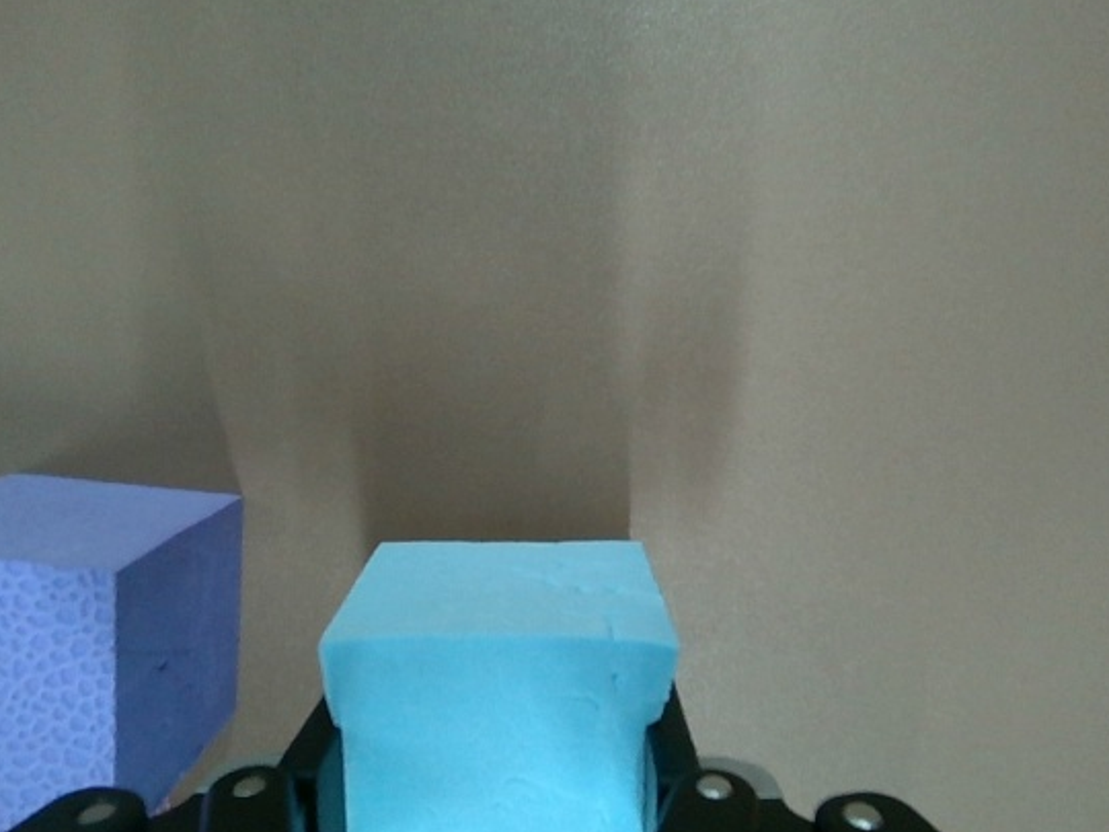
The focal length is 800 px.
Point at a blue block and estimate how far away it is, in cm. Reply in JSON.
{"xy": [498, 672], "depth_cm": 13.7}
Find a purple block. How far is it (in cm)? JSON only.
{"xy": [64, 611], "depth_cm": 14.4}
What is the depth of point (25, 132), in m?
0.19
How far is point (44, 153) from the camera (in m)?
0.19
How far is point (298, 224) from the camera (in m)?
0.19
